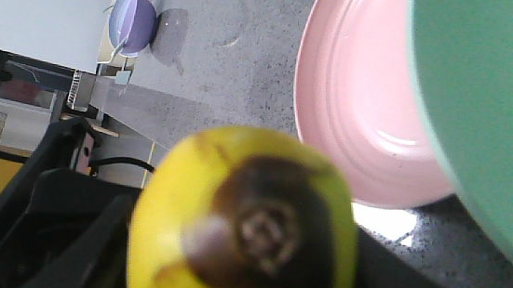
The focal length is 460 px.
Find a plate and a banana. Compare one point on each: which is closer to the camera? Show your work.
Plate: at (355, 103), depth ≈ 31.1 cm
Banana: at (243, 239), depth ≈ 6.9 cm
Depths: 6.9 < 31.1
Closer to the camera: banana
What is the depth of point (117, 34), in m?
1.219
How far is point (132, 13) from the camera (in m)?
0.997
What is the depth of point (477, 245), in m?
0.214
